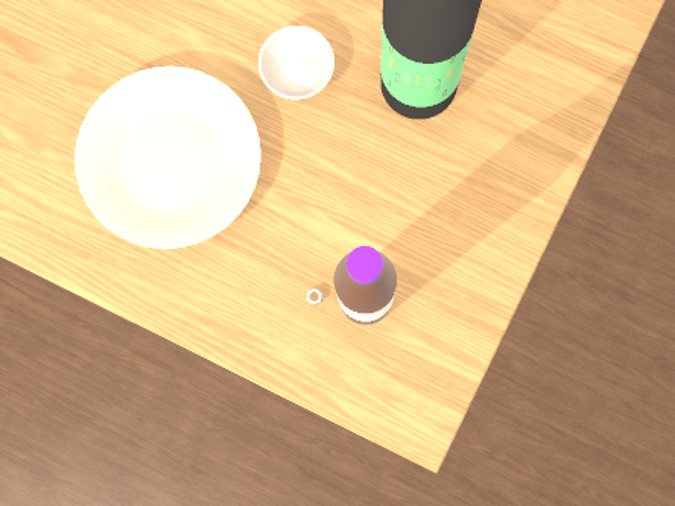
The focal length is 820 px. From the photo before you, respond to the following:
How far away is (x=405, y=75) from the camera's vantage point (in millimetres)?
839

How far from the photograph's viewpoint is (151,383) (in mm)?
1634

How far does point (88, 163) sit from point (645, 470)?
1198 millimetres

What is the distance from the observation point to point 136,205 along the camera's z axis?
0.940 meters

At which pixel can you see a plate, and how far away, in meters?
(167, 157), 0.950 meters

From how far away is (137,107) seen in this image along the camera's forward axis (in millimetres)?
957

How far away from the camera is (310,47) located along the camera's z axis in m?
0.965

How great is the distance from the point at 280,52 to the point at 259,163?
0.137m

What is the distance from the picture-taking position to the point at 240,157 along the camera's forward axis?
36.93 inches

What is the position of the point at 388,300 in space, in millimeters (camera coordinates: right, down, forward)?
(48, 45, 775)

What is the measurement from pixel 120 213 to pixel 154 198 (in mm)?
41

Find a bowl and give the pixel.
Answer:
(295,63)

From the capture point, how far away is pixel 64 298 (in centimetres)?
167.2

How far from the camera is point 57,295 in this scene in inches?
65.88

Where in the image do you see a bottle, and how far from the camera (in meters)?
(429, 14), 0.713 meters

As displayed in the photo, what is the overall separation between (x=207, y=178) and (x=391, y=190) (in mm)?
207

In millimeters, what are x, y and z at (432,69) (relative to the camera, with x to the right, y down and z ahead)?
(92, -176, 811)
